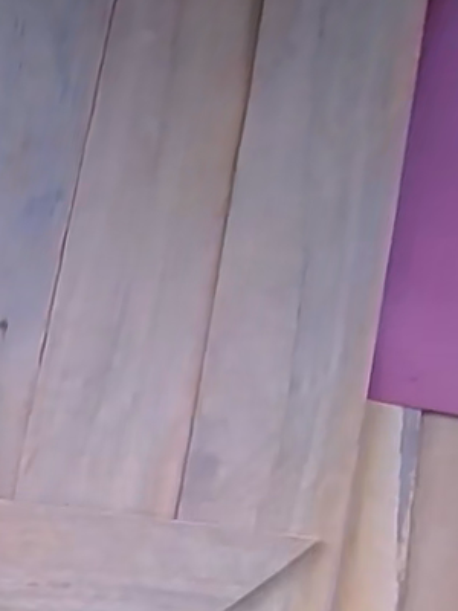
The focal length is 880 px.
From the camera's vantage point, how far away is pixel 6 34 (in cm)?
46.4

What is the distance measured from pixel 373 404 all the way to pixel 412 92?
153 millimetres

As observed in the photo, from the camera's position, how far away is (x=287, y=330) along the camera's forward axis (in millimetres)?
423

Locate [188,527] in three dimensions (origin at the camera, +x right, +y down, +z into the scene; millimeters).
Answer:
(-19, 105, 413)

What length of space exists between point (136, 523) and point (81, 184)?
17.0cm

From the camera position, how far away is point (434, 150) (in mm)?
435

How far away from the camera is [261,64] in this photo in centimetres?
44.6

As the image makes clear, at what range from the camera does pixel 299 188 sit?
1.437 feet

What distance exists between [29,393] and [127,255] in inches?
3.32

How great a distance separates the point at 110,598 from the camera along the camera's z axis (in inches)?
16.18

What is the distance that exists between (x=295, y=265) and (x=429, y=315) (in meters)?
0.069

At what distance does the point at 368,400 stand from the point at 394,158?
0.388 ft

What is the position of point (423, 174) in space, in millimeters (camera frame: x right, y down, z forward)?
(94, -63, 434)

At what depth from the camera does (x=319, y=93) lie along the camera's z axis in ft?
1.445

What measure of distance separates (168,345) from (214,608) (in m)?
0.127

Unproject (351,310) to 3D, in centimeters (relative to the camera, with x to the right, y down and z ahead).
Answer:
(5.9, 0.3, 42.5)

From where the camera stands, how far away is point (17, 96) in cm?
45.7

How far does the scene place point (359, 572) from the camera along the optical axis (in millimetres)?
410
